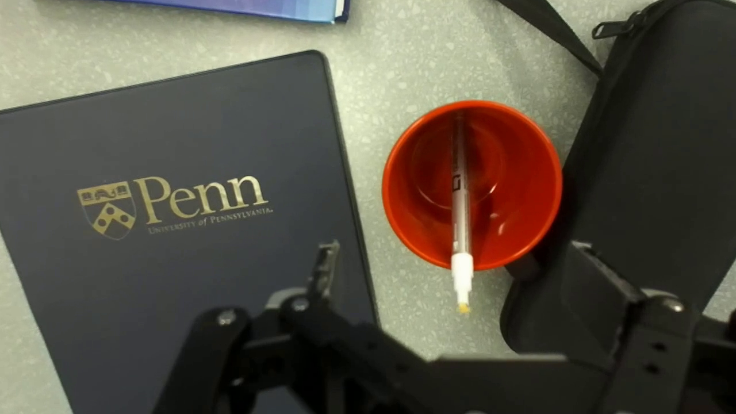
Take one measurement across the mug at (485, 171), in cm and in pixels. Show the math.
Actual span ≈ 8.8 cm
Edges: (408, 248), (535, 124)
Span in pixels = √((535 − 408)² + (248 − 124)²) = 177 px
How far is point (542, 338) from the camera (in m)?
0.265
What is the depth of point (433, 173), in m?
0.286
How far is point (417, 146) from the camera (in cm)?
27.6
